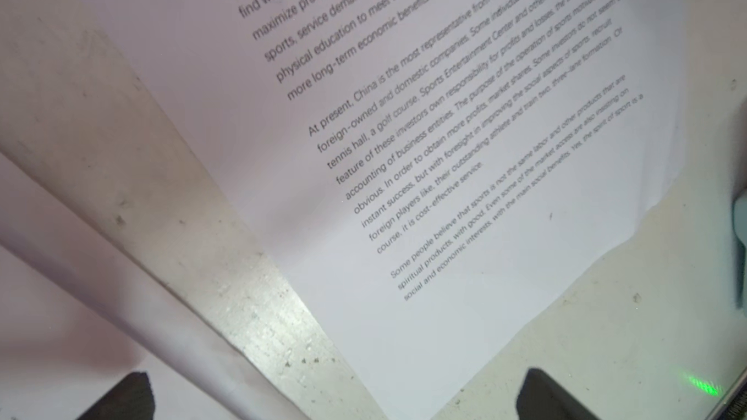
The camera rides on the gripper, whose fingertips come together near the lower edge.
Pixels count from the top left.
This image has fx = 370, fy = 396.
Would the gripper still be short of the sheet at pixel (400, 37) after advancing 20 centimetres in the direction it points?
No
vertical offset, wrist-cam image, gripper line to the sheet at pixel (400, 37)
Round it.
Up 7 centimetres
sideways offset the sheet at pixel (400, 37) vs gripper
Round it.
Right 3 centimetres
